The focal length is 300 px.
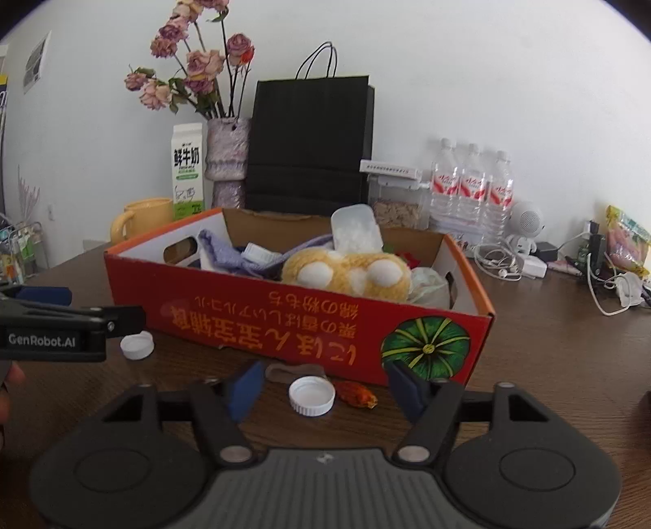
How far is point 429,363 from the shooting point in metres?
0.192

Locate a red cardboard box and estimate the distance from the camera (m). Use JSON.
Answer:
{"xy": [285, 313], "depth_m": 0.201}

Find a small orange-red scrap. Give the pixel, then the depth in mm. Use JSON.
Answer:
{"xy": [358, 394], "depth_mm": 194}

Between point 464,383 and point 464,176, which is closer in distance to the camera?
point 464,383

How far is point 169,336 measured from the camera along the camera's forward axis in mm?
243

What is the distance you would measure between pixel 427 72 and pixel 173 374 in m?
0.716

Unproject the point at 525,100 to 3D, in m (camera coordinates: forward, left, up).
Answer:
(0.466, -0.448, 0.436)

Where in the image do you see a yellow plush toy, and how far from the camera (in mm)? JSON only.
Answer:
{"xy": [346, 275], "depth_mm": 221}

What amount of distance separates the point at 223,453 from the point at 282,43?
2.715 feet

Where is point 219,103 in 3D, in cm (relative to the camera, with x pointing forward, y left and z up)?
(54.5, 23.6, 42.2)

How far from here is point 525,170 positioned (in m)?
0.534

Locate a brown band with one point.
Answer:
[293, 371]

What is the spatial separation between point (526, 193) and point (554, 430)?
69.4 cm

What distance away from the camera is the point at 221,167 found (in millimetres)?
606

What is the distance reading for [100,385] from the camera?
0.579ft

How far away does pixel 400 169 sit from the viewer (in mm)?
466

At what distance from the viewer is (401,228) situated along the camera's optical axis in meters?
0.378

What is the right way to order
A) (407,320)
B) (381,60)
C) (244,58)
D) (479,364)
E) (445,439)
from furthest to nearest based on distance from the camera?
(381,60)
(244,58)
(479,364)
(407,320)
(445,439)

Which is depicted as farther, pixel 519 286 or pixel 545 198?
pixel 545 198

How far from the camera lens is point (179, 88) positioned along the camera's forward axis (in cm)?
53.9

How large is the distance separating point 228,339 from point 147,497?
0.194m
